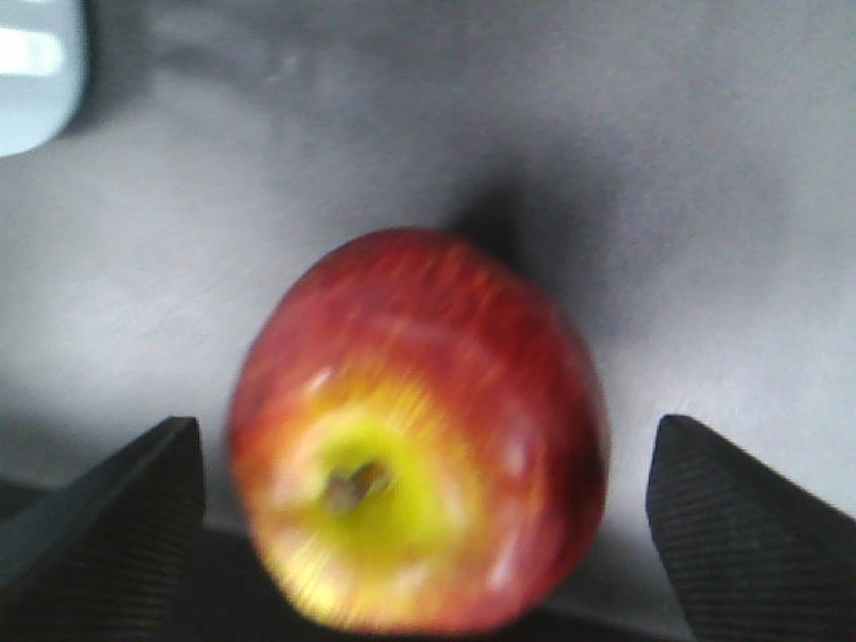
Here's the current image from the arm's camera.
### Distance, please: fingertips to the apple at <413, 427>. No need to be exact.
Distance from the fingertips to the apple at <413, 427>: 2 cm.

